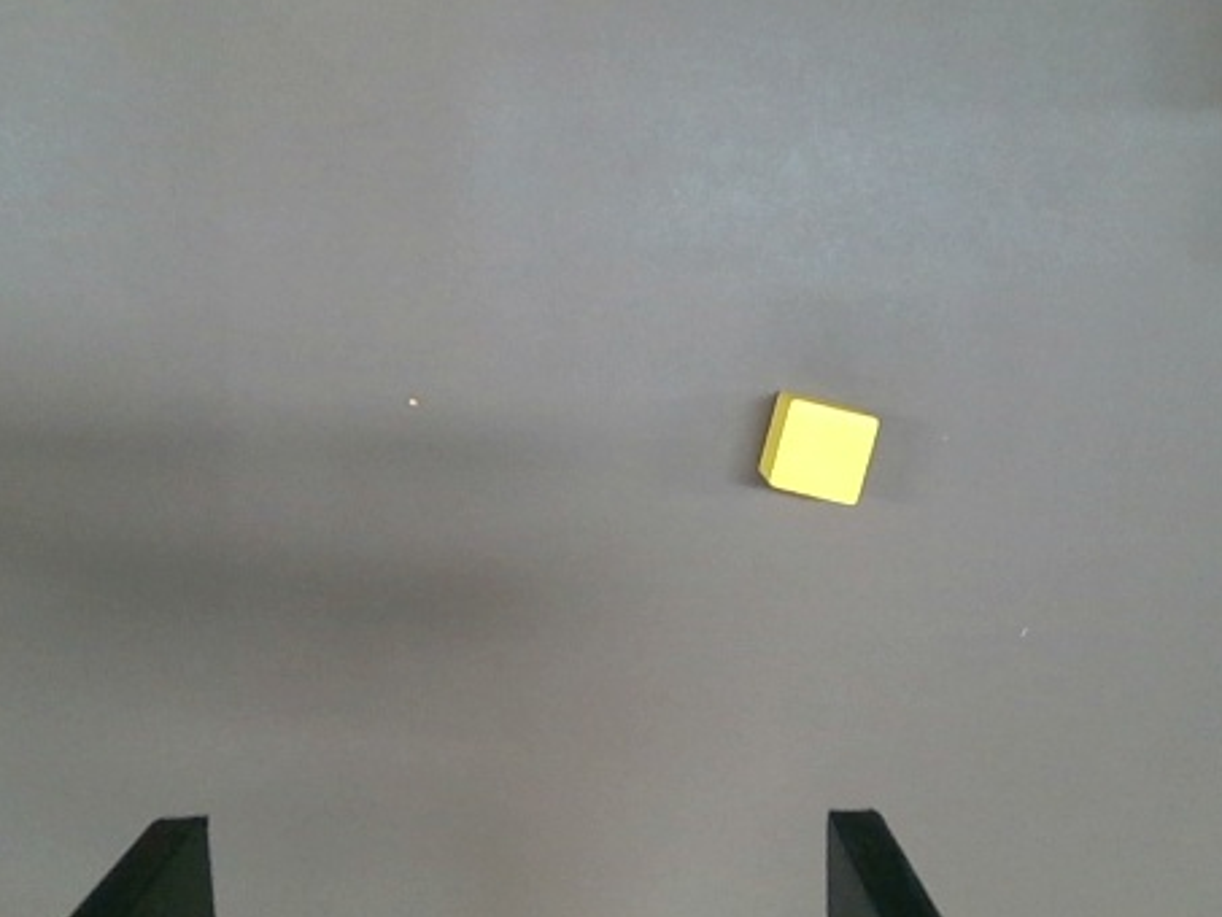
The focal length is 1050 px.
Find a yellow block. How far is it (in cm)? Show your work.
Position in the image: (818, 446)
Endpoints: (767, 436), (869, 462)
Span in pixels = sqrt((869 - 767)^2 + (462 - 436)^2) = 105 px
Physical span ≈ 5.6 cm
Distance = focal length * physical span / span in pixels = 1050 * 5.6 / 105 = 56.0 cm
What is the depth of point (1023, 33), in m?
0.568
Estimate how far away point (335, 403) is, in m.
0.615
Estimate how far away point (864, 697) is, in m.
0.636
